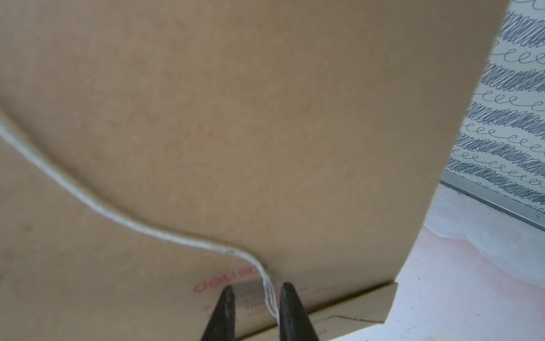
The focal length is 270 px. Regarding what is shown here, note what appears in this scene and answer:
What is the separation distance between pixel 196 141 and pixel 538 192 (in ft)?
1.730

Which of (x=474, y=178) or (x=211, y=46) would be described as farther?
(x=474, y=178)

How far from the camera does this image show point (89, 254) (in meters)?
0.066

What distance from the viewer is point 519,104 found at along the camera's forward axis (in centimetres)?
34.1

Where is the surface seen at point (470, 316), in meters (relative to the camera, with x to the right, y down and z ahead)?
(0.243, 0.166, 0.366)

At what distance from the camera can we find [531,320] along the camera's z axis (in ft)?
1.168

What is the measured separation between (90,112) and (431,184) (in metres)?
0.108

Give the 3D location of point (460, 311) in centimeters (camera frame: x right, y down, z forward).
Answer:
(23.5, 16.3, 37.0)

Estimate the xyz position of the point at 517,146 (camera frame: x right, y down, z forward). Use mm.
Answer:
(324, -31, 380)

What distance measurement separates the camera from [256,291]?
4.11 inches

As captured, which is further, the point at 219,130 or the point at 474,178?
the point at 474,178

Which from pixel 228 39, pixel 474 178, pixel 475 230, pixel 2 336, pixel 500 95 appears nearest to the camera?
pixel 228 39

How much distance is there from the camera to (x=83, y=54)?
4.0cm

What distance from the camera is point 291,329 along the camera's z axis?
77 millimetres

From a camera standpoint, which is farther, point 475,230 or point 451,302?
point 475,230

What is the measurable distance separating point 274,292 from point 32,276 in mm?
77

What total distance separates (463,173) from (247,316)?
1.573 ft

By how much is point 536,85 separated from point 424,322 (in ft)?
0.957

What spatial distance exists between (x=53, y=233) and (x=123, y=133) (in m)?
0.030

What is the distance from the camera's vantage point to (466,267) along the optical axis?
0.395 m

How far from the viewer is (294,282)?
0.360 feet

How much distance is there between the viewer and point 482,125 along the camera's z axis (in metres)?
0.386

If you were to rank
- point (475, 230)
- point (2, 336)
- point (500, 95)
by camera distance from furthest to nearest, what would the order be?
point (475, 230)
point (500, 95)
point (2, 336)
